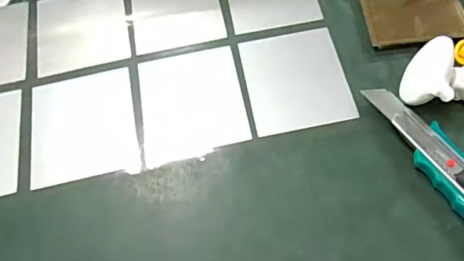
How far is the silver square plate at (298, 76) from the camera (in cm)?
36.7
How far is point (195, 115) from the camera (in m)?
0.353
